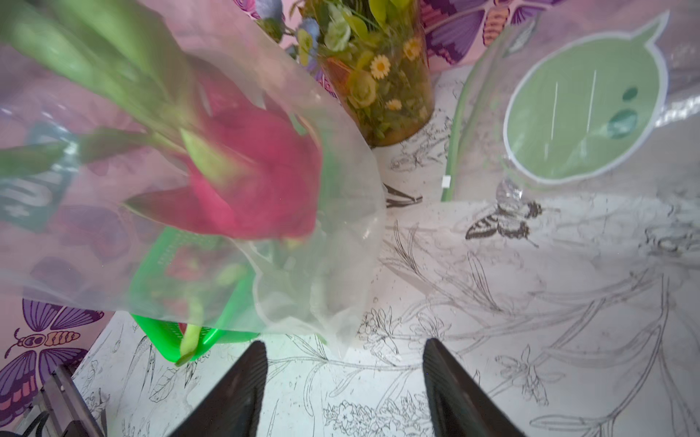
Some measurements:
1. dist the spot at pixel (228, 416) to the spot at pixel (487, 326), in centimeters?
24.3 centimeters.
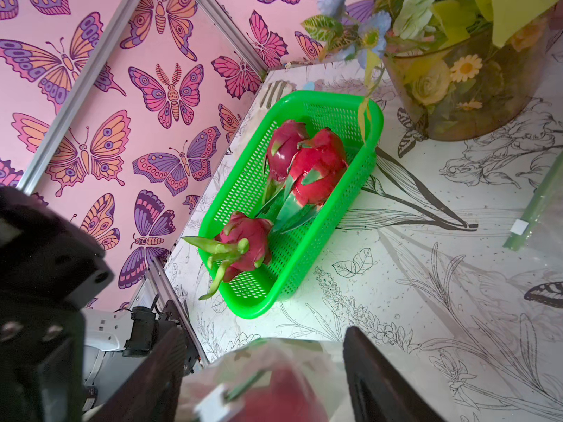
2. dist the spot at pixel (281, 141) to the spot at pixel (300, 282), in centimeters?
24.8 centimeters.
